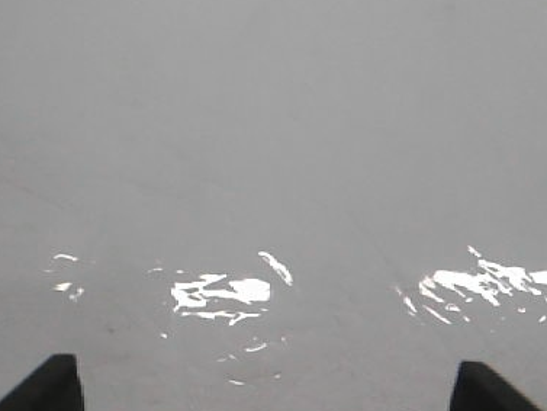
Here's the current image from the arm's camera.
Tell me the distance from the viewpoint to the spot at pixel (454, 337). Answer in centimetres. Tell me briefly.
From the viewpoint of this photo, the spot at pixel (454, 337) is 26 centimetres away.
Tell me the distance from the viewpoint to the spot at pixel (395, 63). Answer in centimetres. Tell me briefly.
From the viewpoint of this photo, the spot at pixel (395, 63) is 26 centimetres away.
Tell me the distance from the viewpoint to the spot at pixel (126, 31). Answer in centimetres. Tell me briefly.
From the viewpoint of this photo, the spot at pixel (126, 31) is 22 centimetres away.
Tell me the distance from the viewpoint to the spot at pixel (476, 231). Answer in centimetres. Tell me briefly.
From the viewpoint of this photo, the spot at pixel (476, 231) is 26 centimetres away.
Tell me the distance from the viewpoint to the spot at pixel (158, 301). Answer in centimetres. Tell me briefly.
From the viewpoint of this photo, the spot at pixel (158, 301) is 22 centimetres away.
